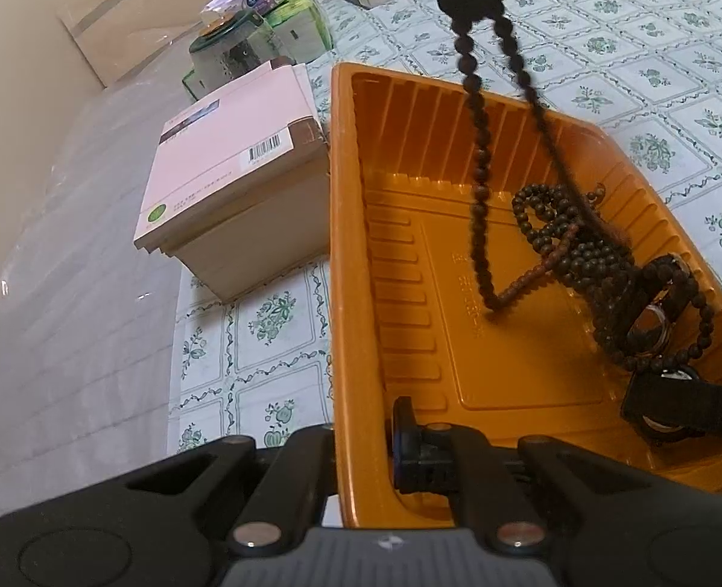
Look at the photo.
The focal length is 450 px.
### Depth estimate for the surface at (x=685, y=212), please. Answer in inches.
10 in.

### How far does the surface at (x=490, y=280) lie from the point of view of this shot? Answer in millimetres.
246 mm.

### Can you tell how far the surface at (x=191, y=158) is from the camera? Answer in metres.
0.38 m.

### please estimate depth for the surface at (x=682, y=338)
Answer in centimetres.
20 cm.

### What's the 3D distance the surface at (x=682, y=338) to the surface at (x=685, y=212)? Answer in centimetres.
12 cm.

